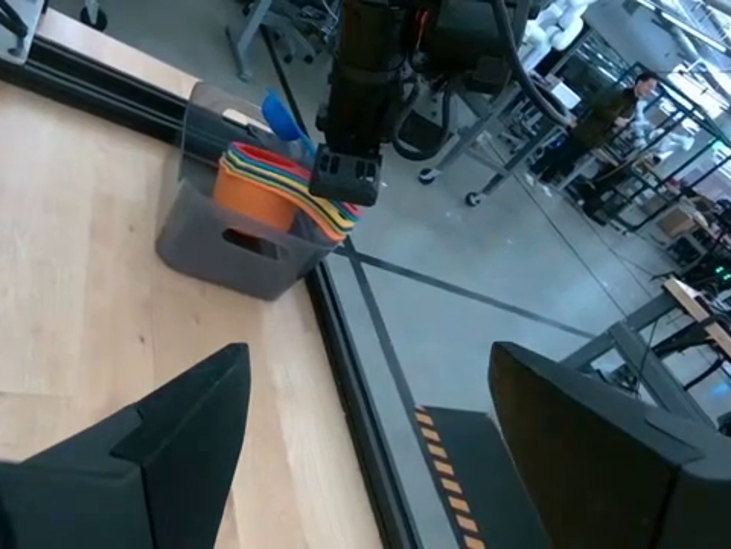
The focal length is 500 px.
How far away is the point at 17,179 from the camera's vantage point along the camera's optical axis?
34.5 centimetres

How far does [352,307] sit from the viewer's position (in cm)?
207.4

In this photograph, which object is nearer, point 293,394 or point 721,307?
point 293,394

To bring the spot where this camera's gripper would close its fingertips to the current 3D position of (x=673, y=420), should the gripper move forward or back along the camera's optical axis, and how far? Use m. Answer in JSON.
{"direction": "back", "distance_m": 0.037}

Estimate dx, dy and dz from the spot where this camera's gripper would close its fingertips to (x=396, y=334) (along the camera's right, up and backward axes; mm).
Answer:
(127, -239, -2026)

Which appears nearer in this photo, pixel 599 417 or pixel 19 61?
pixel 599 417

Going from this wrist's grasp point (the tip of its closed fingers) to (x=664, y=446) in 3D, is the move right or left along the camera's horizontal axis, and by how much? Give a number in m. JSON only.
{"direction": "right", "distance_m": 0.037}

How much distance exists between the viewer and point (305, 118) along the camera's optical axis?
3.029m

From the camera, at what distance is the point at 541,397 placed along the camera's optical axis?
0.088 meters

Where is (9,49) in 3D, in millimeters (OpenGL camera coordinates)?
(-308, 195, -397)

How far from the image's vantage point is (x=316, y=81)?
3.644 meters

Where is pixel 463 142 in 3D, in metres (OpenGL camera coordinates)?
(0.673, 0.918, -3.508)

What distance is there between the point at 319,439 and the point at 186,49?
9.461 feet

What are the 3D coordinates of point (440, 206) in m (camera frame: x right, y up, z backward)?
(0.521, 0.478, -3.548)

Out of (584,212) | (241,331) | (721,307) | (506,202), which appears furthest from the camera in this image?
(584,212)

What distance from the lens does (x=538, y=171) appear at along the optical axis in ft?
17.397

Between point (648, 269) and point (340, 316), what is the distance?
5508 mm

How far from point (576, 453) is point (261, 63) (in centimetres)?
355.6

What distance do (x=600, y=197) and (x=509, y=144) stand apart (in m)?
1.396

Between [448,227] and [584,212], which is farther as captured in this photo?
[584,212]

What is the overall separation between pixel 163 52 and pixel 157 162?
2.449m

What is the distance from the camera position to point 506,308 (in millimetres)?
3056

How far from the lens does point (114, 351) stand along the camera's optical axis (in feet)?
1.003

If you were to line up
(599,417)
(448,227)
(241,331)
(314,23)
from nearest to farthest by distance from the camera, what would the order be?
(599,417) → (241,331) → (448,227) → (314,23)

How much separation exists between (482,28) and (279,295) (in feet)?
0.853

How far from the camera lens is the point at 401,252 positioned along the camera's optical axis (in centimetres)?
270.8

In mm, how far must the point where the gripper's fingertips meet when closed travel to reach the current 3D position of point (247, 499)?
236
